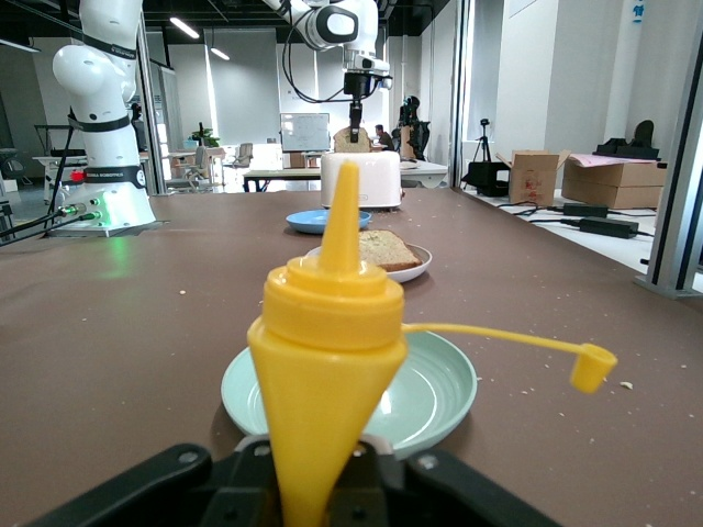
the yellow squeeze bottle @ <328, 351> range from camera: 10.2 centimeters
farther one between the point at <513, 488> and the point at <363, 89>: the point at <363, 89>
estimated depth of the point at <250, 453>: 11.7 centimeters
